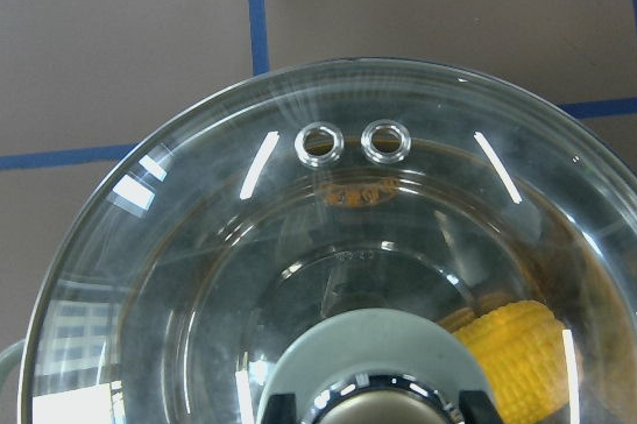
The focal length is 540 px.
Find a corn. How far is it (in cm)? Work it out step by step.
Position in the image: (515, 341)
Edges: (496, 309), (555, 411)
Span in pixels = sqrt((555 - 496)^2 + (411 - 309)^2) = 118 px
True span: about 4.7 cm
Distance = focal length * true span / span in pixels = 540 * 4.7 / 118 = 21.5 cm
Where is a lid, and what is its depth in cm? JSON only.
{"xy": [396, 163], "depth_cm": 21.3}
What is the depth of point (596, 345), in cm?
21.2
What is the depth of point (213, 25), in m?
0.34
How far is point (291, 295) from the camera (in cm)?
23.1
